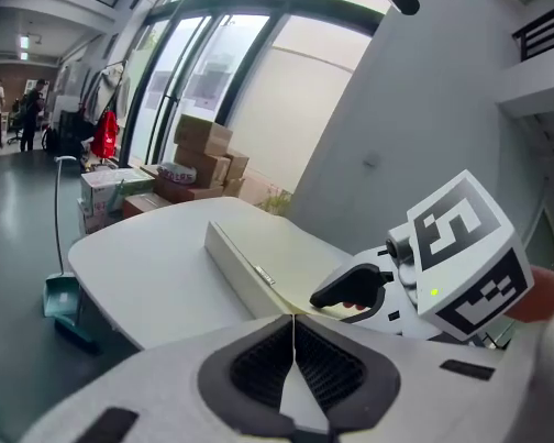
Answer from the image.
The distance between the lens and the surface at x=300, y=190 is 44.8 in.
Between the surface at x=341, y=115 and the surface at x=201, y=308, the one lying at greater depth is the surface at x=341, y=115.
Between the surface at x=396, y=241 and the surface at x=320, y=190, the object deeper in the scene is the surface at x=320, y=190.
